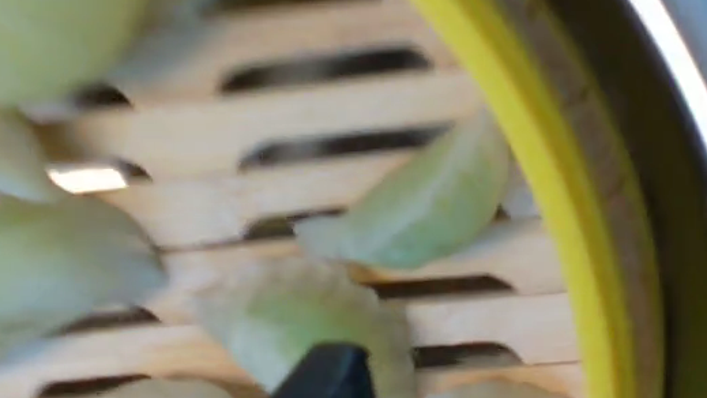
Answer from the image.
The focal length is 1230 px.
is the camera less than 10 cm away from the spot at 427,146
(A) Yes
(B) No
(B)
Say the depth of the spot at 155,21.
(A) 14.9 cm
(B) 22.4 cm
(B)
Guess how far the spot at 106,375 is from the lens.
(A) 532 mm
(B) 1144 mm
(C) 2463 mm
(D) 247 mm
(D)
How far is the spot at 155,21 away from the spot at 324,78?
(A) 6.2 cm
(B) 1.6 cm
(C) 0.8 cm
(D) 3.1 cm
(D)
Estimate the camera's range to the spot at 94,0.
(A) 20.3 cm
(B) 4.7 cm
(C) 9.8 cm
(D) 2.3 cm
(A)
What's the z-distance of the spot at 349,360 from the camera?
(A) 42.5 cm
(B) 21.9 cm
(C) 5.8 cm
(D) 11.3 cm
(D)
